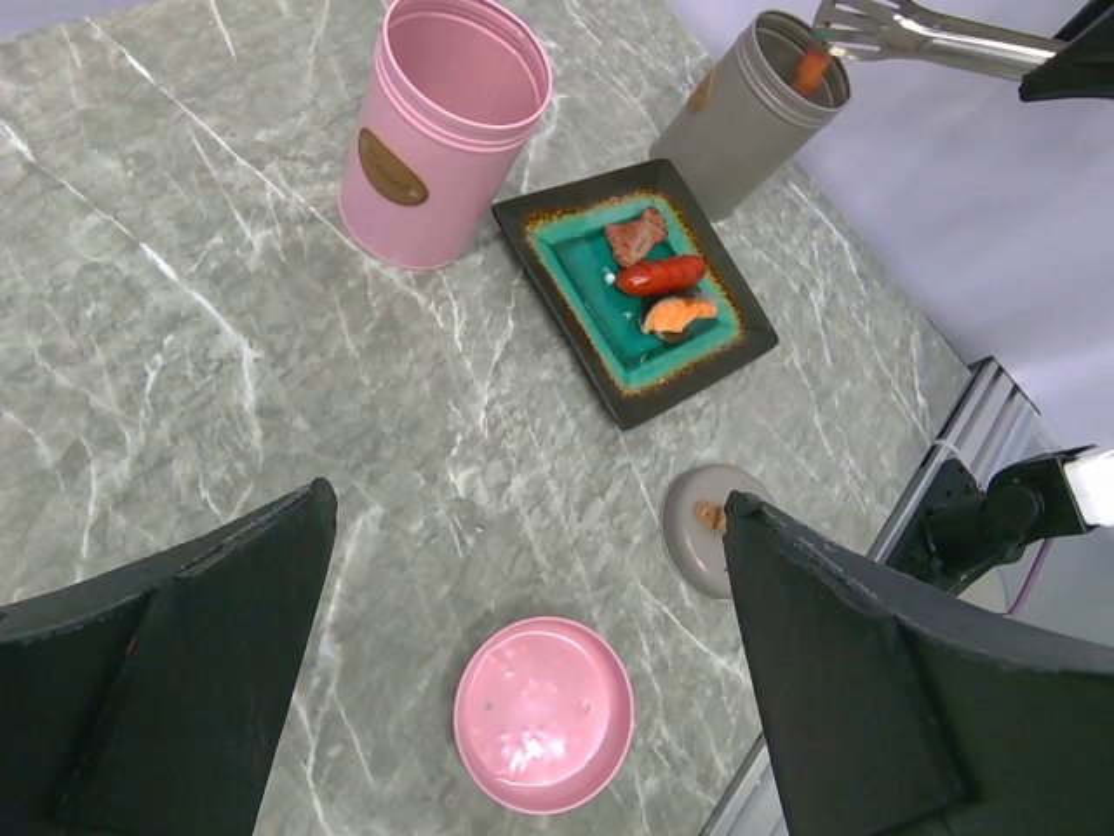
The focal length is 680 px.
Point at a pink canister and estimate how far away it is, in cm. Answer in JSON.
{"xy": [462, 77], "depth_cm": 46.4}
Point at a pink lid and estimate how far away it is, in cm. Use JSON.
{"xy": [543, 718], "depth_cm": 43.0}
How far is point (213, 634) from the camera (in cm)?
9.8
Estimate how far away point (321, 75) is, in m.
0.54
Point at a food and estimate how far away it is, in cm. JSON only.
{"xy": [632, 239], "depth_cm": 59.5}
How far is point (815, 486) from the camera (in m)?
0.62
